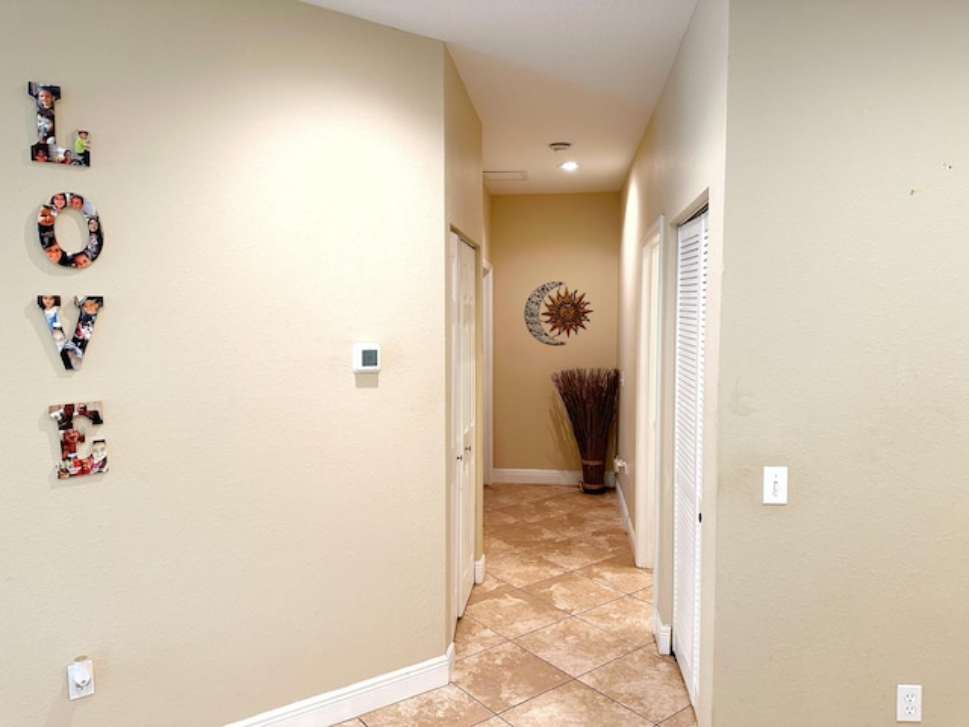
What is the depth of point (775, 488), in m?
2.039
